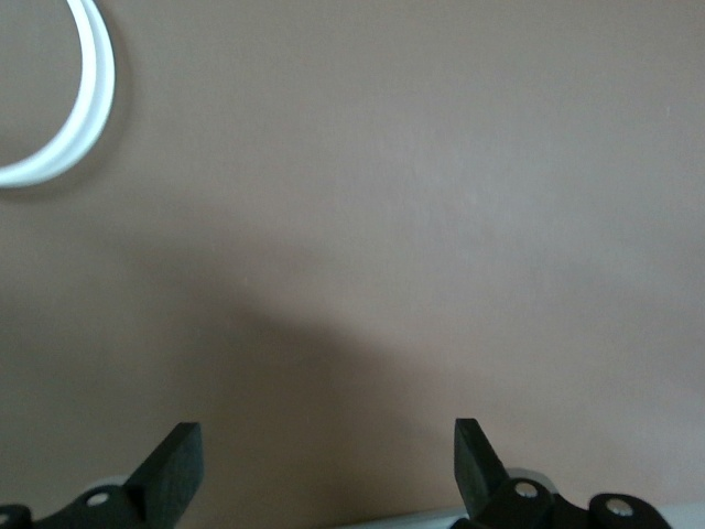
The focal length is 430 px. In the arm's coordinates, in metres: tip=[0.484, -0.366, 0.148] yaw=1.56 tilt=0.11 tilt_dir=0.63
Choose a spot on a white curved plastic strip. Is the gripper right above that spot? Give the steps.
White curved plastic strip: pixel (82, 129)
Going straight down, the gripper lands at: (327, 316)
Offset right in the image ≈ -0.154 m
Offset up in the image ≈ 0.133 m
Image right, in the arm's axes = (cos(yaw), sin(yaw)) = (cos(1.56), sin(1.56)) = (0.011, 1.000)
Image up, in the arm's axes = (-sin(yaw), cos(yaw)) = (-1.000, 0.011)
Move = offset right × image right + offset up × image up = -0.154 × (0.011, 1.000) + 0.133 × (-1.000, 0.011) = (-0.135, -0.153) m
Target = tip + move = (0.484, -0.366) + (-0.135, -0.153) = (0.349, -0.519) m
Distance to move = √((-0.135)² + (-0.153)²) = 0.204 m
Lined up (within 0.02 m)? 0.204 ≥ 0.02, so no
